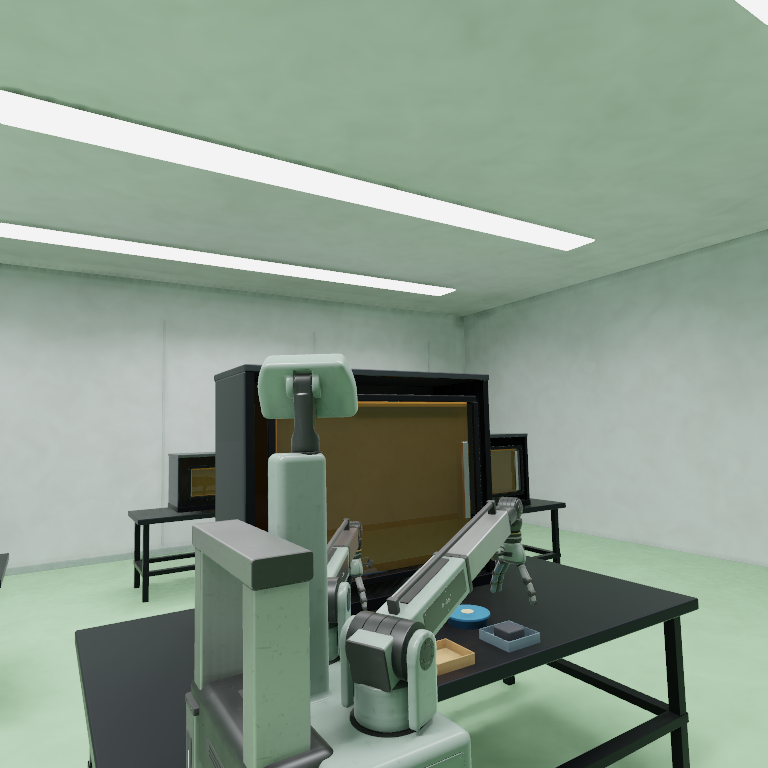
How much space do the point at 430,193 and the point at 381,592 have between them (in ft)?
10.981

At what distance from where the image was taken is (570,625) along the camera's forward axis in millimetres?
2065

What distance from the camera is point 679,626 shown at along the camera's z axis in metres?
2.353

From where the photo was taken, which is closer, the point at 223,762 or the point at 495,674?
the point at 223,762

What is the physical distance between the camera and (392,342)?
28.940 ft

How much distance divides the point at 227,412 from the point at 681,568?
17.275 feet

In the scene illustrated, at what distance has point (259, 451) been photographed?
251.2cm

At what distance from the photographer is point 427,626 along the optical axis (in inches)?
42.81

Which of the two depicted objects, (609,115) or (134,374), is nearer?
(609,115)

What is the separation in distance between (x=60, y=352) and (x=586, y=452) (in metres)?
6.745

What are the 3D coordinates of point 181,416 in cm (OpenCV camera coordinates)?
(-260.8, 41.8, 700.9)

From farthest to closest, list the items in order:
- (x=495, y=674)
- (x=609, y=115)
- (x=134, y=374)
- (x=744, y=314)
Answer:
(x=134, y=374) → (x=744, y=314) → (x=609, y=115) → (x=495, y=674)

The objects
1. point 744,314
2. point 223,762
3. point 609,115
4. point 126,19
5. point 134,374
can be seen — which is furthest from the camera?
point 134,374

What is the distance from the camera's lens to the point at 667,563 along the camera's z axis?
227.49 inches

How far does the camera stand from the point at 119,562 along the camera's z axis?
640.1 centimetres

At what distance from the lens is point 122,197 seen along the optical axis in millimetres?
4494

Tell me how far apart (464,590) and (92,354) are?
21.327 ft

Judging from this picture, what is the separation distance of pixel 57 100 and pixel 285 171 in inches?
57.22

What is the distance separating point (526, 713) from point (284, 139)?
12.263ft

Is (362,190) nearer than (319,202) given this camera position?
Yes

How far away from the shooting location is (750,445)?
5689 millimetres

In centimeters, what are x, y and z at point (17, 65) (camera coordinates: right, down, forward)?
(-193.0, -167.7, 286.6)

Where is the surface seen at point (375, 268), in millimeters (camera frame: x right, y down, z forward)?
(-104, -1413, 6658)
